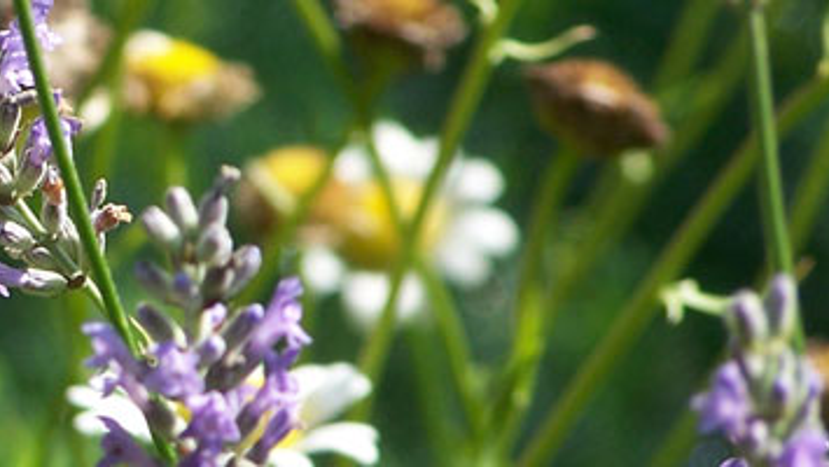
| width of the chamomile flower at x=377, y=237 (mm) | 32 |
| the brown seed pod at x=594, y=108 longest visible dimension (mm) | 18 |
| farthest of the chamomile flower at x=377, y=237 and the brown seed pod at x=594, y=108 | chamomile flower |
